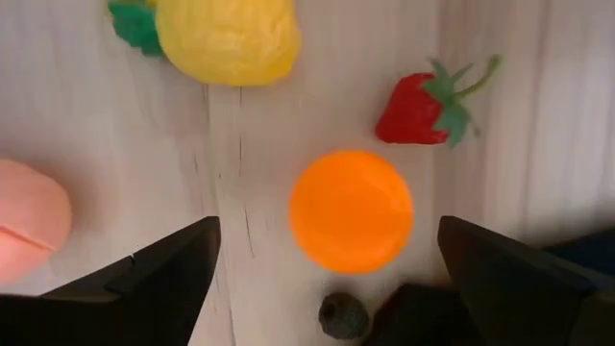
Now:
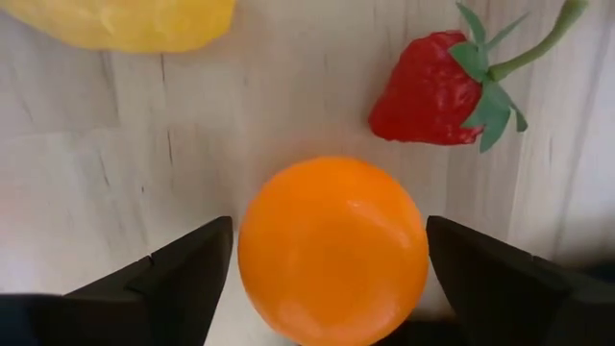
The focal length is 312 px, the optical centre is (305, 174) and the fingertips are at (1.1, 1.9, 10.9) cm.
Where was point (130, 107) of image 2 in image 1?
[217, 121]
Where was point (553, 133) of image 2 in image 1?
[507, 140]
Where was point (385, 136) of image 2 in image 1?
[387, 140]
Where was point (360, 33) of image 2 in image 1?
[368, 75]
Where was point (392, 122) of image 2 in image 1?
[391, 131]
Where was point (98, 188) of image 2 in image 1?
[190, 174]
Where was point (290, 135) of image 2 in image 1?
[322, 140]
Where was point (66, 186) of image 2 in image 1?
[170, 173]
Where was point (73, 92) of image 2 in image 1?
[182, 111]
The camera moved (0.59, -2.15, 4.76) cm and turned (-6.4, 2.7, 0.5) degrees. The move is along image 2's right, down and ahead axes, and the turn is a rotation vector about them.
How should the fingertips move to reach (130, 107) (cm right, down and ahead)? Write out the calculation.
Same point in image 1: (217, 121)
Lens distortion: small
Corrected for the turn = (217, 121) rotated by (6.4, -2.7, -0.5) degrees = (198, 84)
Parallax in x = 198 - 130 = 68 px
Pixels from centre = 198 - 305 = -107 px
Depth = (focal length * move right - pixels from centre * move ahead) / parallax = (312 * 0.59 - (-107) * 4.76) / 68 = (184.08 - (-509.32)) / 68 = 693.4 / 68 = 10.2 cm
Right of the camera = (x - centre x) * depth / focal length = (130 - 305) * 10.2 / 312 = -5.7 cm
Down from the camera = (y - centre y) * depth / focal length = (107 - 174) * 10.2 / 312 = -2.2 cm
Offset = (right, down, depth) - fingertips = (-5.7, -2.2, 10.2) - (1.1, 1.9, 10.9) = (-6.8, -4.1, -0.7) cm
Between the fingers? no
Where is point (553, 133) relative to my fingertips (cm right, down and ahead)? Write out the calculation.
Same point in image 1: (507, 140)
Lens distortion: small
Corrected for the turn = (507, 140) rotated by (6.4, -2.7, -0.5) degrees = (490, 104)
Parallax in x = 490 - 553 = -63 px
Pixels from centre = 490 - 305 = 185 px
Depth = (focal length * move right - pixels from centre * move ahead) / parallax = (312 * 0.59 - 185 * 4.76) / (-63) = (184.08 - 880.6) / (-63) = -696.52 / (-63) = 11.1 cm
Right of the camera = (x - centre x) * depth / focal length = (553 - 305) * 11.1 / 312 = 8.8 cm
Down from the camera = (y - centre y) * depth / focal length = (133 - 174) * 11.1 / 312 = -1.5 cm
Offset = (right, down, depth) - fingertips = (8.8, -1.5, 11.1) - (1.1, 1.9, 10.9) = (7.7, -3.4, 0.2) cm
Between the fingers? no
